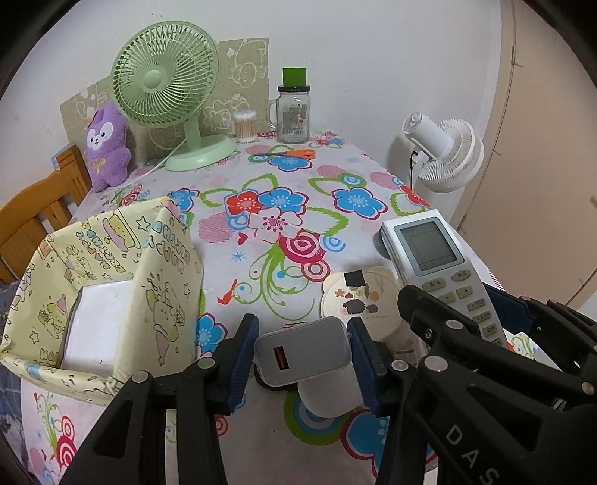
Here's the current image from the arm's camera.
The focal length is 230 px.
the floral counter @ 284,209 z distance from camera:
12.1 inches
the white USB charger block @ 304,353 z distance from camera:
4.2 inches
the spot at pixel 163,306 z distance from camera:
4.9 inches
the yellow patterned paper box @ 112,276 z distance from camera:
7.6 inches
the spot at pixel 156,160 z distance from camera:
18.5 inches
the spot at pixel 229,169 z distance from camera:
15.7 inches
